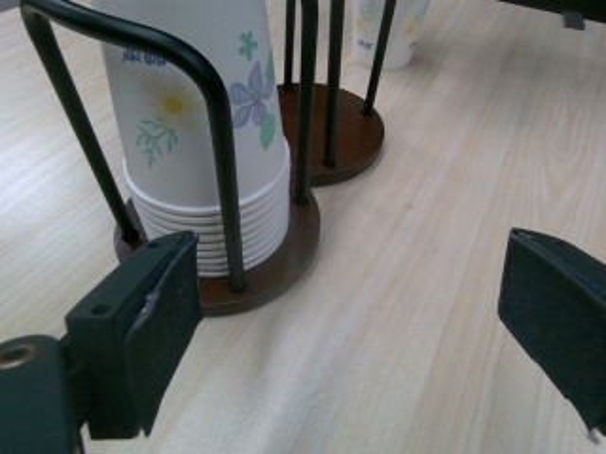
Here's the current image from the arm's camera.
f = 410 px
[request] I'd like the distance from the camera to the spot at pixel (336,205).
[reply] 24.4 cm
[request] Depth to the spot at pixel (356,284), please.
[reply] 20.7 cm
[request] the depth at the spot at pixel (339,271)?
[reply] 21.2 cm
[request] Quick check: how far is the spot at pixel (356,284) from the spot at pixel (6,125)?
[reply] 26.5 cm
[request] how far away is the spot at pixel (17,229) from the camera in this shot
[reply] 22.4 cm
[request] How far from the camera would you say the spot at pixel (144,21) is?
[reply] 11.5 cm
